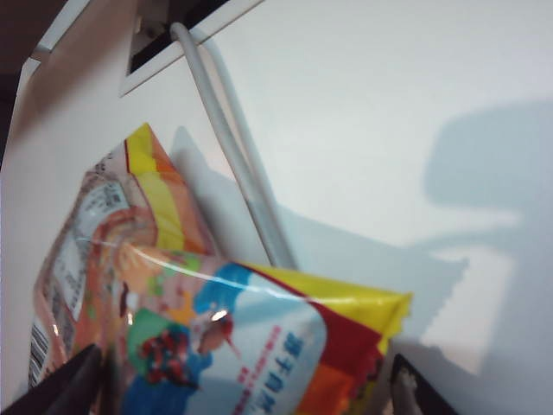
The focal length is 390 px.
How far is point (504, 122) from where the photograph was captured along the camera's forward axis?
0.104 meters

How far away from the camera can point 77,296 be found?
0.401ft

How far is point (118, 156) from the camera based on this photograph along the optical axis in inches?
6.45

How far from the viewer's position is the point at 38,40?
50.3 cm

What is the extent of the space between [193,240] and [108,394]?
0.152 feet

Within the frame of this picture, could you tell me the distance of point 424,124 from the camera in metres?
0.121

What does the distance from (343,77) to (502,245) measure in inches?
3.26

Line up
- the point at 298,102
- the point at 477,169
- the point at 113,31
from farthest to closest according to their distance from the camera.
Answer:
the point at 113,31 > the point at 298,102 > the point at 477,169

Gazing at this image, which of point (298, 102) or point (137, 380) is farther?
point (298, 102)

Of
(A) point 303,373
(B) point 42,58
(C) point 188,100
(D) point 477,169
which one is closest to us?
(A) point 303,373

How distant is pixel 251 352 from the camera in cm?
8.3

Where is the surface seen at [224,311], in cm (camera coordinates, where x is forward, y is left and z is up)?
(8.5, 1.2, -2.3)

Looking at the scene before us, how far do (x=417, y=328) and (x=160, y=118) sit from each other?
20.9cm

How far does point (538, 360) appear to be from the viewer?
9.0 cm

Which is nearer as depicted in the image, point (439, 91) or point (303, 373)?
point (303, 373)

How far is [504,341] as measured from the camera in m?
0.096

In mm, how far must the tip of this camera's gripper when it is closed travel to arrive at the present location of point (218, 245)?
96

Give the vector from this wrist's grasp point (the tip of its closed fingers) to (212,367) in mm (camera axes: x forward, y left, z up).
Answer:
(-11, 6, 2)

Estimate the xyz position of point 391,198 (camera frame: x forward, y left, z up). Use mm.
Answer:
(124, -35, 2)

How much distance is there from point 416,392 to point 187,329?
0.168 feet

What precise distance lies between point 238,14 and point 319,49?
73 mm

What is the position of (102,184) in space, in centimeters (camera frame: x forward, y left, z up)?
(14.2, 6.5, 0.8)

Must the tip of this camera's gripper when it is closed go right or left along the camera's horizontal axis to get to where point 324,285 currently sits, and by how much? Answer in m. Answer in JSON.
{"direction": "right", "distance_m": 0.018}

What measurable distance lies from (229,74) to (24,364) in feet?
1.171

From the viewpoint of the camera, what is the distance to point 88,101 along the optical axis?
1.244 ft

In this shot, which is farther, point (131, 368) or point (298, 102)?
point (298, 102)

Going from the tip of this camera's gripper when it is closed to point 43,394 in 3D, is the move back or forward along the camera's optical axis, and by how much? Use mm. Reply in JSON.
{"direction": "back", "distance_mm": 20}
